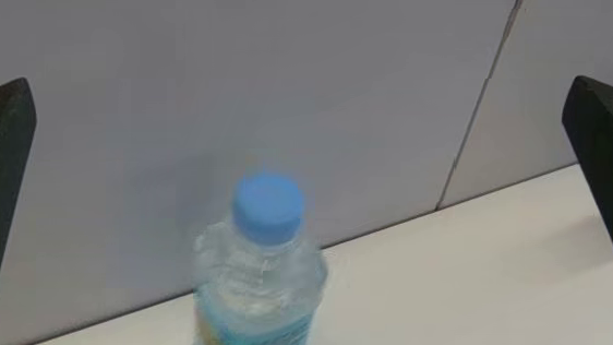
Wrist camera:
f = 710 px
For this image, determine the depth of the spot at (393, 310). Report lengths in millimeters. 500 mm
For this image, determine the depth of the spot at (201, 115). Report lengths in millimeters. 372 mm
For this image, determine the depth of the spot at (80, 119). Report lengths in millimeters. 334 mm
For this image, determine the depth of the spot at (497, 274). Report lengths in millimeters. 535 mm
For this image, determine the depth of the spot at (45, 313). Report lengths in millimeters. 430 mm
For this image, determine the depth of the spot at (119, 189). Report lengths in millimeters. 382 mm
